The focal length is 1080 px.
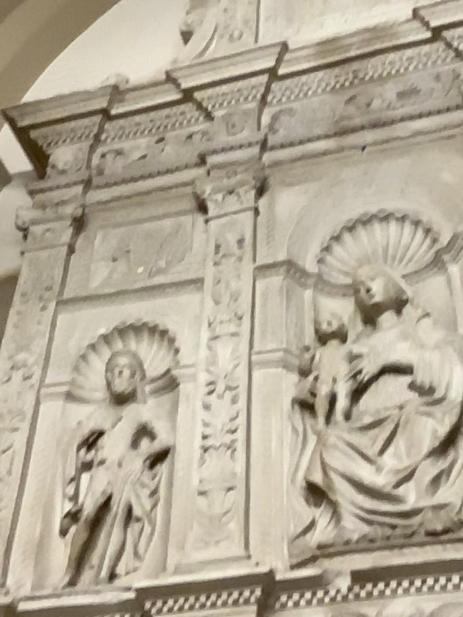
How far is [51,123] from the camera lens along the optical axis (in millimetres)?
3565

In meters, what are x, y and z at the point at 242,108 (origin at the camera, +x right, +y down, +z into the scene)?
(0.04, -0.62, 3.32)

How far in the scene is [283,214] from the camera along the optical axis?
3.02 m

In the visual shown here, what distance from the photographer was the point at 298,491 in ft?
7.79

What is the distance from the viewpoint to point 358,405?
8.10 ft

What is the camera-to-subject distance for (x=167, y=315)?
2.88 m

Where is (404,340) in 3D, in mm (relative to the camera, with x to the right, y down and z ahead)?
(409, 75, 2581)

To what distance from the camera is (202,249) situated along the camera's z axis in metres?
3.01

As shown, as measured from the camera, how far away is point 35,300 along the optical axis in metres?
3.04

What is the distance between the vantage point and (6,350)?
115 inches

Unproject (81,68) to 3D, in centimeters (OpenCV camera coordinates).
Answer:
(-57, -92, 409)

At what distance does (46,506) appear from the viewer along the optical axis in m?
2.58
